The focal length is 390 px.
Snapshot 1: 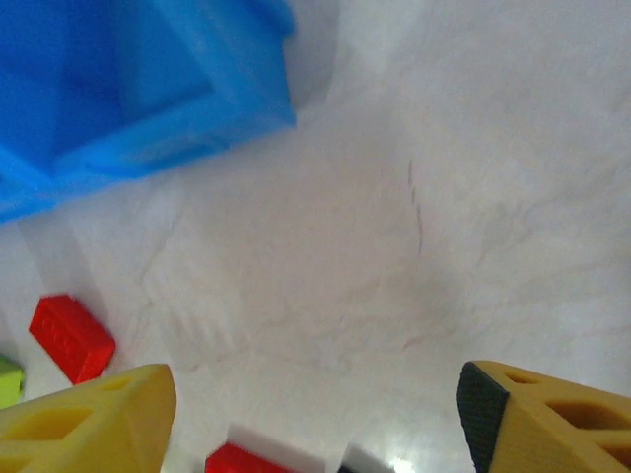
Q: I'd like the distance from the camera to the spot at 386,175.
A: 192 millimetres
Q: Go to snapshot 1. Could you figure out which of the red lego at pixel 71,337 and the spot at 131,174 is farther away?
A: the red lego at pixel 71,337
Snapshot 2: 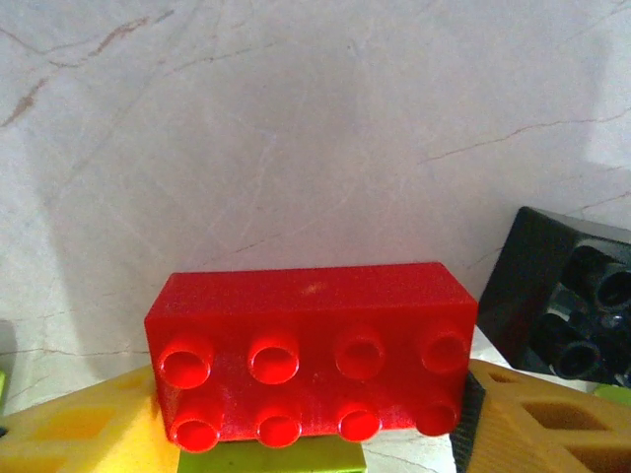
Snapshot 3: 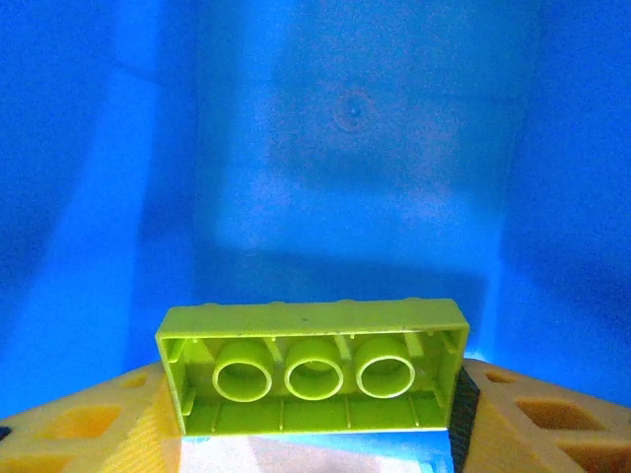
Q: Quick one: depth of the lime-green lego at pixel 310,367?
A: 91 millimetres
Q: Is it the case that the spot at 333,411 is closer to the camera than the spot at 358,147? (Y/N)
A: Y
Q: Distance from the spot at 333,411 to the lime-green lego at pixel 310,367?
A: 13 millimetres
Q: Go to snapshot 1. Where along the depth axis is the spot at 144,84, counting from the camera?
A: 259 millimetres
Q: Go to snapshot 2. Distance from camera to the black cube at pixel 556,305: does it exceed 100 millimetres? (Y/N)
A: N
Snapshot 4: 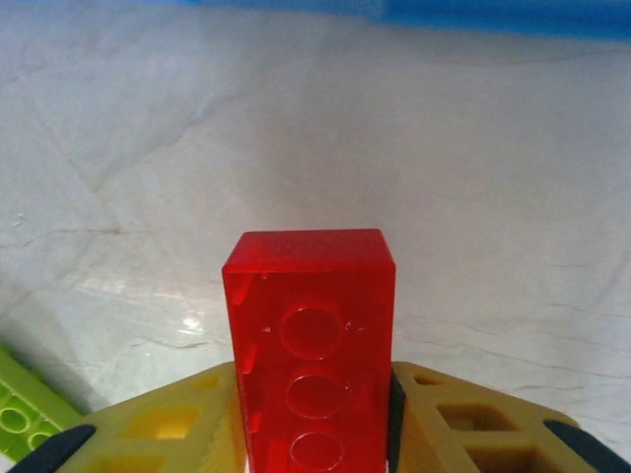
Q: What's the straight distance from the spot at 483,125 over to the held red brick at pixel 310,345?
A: 95 millimetres
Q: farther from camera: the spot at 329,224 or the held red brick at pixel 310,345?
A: the spot at 329,224
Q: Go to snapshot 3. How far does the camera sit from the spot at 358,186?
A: 145 millimetres
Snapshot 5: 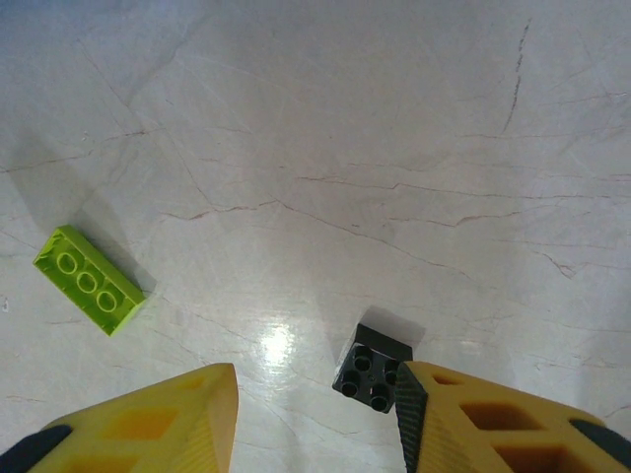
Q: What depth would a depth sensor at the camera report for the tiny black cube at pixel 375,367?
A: 192 millimetres
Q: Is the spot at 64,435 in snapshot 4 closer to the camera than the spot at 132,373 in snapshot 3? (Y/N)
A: Y
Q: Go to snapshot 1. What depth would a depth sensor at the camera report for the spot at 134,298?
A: 269 millimetres
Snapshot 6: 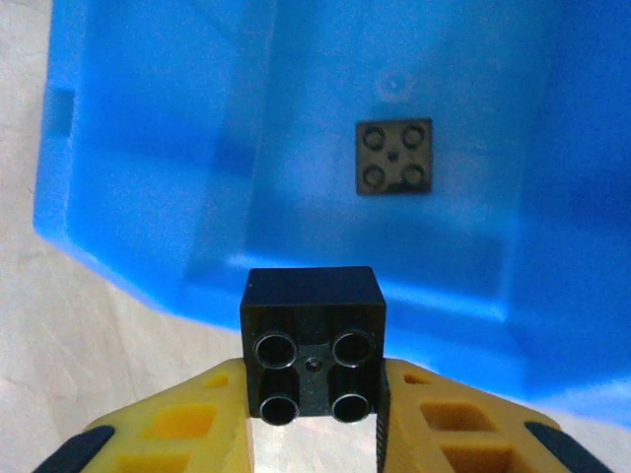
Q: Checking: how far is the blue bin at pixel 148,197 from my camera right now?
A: 122 millimetres
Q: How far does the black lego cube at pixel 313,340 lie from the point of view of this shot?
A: 84 millimetres
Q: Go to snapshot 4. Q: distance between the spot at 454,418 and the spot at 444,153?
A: 87 millimetres
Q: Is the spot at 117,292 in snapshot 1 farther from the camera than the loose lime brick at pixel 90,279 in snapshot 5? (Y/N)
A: Y
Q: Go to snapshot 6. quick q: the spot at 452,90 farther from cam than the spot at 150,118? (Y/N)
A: Y
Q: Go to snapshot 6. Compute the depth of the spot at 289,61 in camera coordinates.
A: 191 millimetres
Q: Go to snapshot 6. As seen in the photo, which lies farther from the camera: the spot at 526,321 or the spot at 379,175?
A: the spot at 379,175
